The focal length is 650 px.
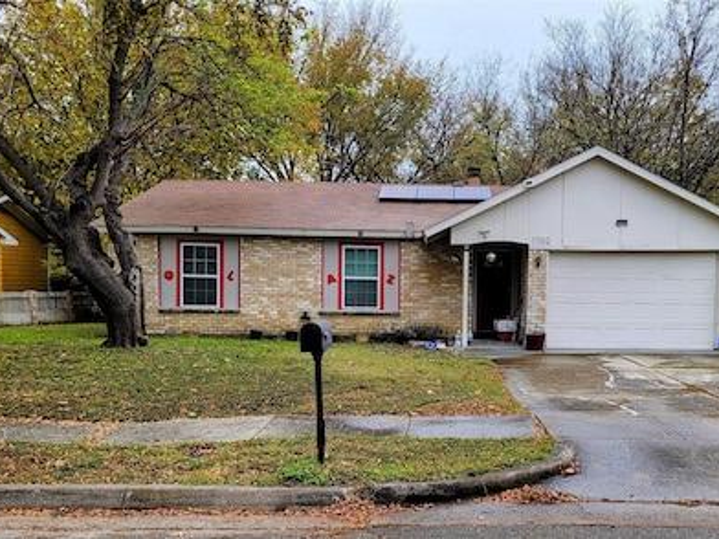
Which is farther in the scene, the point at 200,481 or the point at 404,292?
the point at 404,292

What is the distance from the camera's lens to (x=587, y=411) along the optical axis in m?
7.63

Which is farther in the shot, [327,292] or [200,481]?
[327,292]

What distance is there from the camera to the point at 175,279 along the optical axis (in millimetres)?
16155

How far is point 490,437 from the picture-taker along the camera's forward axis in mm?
6357

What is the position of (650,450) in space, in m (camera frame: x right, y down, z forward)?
(2.80, 1.75, 5.97)

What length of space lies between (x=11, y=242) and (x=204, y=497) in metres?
21.4

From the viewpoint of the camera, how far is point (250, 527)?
4612mm

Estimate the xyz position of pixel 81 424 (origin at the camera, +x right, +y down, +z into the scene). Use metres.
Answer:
(-2.93, 1.66, 7.39)

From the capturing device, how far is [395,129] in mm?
30255

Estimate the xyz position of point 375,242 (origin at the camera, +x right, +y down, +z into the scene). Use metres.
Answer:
(0.40, -0.64, 15.70)

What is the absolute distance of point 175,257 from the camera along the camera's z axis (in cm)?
1611

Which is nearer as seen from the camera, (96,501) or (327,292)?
(96,501)

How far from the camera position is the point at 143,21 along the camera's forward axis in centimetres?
1163

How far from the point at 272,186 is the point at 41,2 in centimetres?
814

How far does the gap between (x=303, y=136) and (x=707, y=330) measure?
41.3 feet

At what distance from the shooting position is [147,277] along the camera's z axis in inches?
634

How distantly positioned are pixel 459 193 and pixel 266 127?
585cm

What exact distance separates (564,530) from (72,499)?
142 inches

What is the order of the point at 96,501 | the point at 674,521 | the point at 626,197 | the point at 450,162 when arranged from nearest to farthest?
the point at 674,521, the point at 96,501, the point at 626,197, the point at 450,162

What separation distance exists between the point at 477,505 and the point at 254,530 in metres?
1.63

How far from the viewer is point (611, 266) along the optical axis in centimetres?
1401

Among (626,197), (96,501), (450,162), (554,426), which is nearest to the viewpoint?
(96,501)
